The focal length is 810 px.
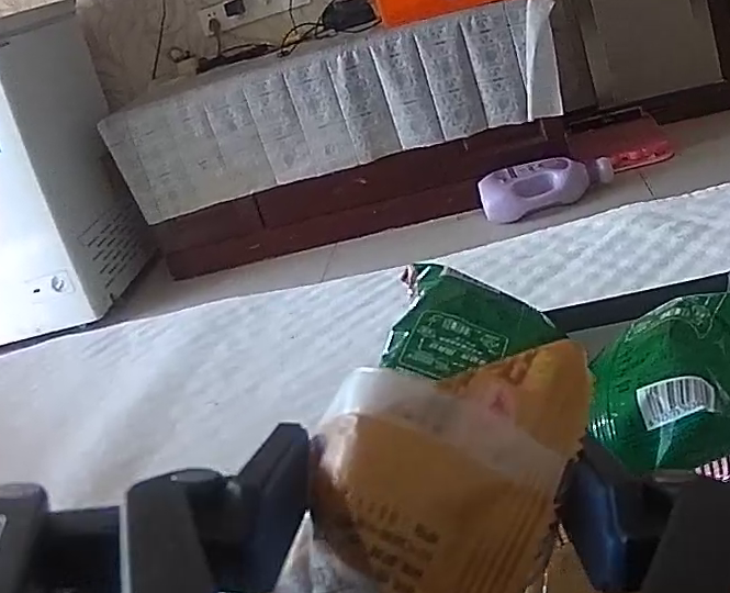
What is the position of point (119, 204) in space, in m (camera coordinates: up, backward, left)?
(0.260, -2.300, 0.723)

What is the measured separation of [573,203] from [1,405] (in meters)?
1.51

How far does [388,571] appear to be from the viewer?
0.12 meters

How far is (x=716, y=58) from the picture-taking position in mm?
2167

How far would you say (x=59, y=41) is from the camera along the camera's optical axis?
2.14 m

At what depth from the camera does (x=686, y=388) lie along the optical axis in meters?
0.27

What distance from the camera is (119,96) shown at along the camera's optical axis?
2.45 m

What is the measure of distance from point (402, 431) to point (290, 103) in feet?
6.36

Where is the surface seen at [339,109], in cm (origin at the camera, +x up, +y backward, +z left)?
(46.1, -197.4, 6.5)

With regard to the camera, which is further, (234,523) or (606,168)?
(606,168)

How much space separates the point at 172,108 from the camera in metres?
2.02

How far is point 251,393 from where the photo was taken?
1.786ft

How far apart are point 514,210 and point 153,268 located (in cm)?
113.4

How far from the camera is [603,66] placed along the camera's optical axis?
2206 millimetres

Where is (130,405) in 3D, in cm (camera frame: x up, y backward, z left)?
(-8.1, -58.0, 17.3)

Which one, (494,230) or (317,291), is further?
(494,230)

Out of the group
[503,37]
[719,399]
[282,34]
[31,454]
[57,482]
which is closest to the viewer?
[719,399]

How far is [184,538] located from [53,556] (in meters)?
0.02

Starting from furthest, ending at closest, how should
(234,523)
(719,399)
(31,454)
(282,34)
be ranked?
(282,34) → (31,454) → (719,399) → (234,523)

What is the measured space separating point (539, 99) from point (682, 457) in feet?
5.70

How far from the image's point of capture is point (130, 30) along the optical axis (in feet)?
7.75

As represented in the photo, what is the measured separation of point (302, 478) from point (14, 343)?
7.526ft
